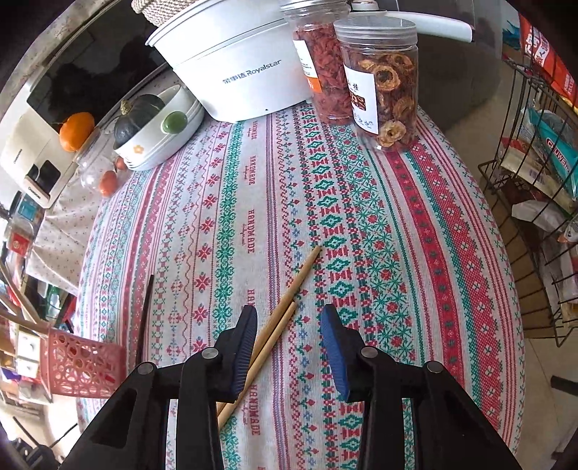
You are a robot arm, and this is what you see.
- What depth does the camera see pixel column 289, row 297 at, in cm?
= 15.0
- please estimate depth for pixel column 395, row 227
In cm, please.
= 14.5
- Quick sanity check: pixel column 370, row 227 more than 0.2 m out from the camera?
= nope
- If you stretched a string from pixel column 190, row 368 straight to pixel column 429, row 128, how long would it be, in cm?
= 26.3
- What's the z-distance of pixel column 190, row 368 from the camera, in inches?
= 2.6
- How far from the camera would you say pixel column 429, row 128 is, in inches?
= 6.5
